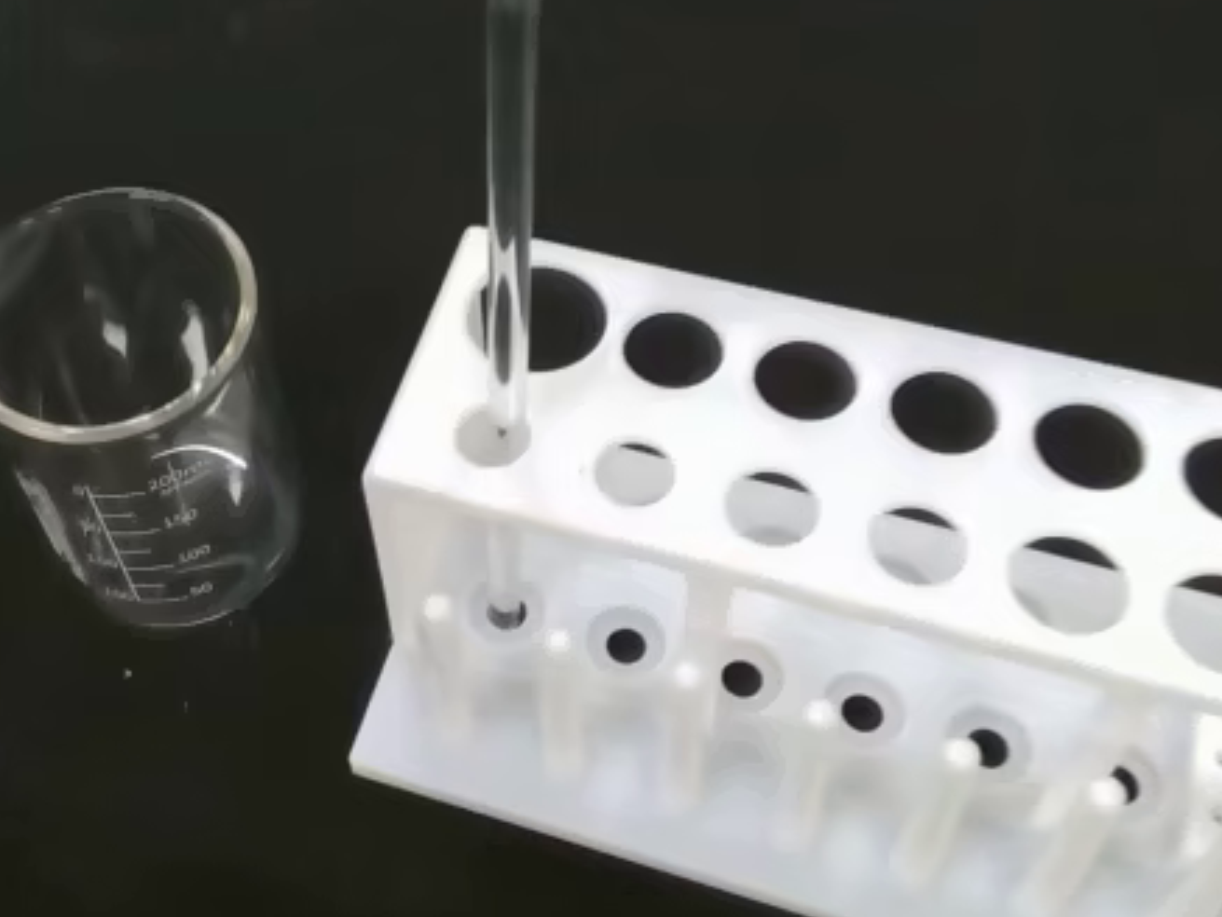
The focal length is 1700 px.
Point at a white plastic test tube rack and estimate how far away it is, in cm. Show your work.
Position in the image: (792, 683)
Edge pixels: (809, 912), (937, 330)
Span in pixels = √((937 - 809)² + (912 - 330)²) = 596 px
Physical span ≈ 13.1 cm
Distance from the camera = focal length × physical span / span in pixels = 1700 × 13.1 / 596 = 37.4 cm
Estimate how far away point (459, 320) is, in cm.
37.5
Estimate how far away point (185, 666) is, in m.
0.424
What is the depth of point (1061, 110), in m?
0.517
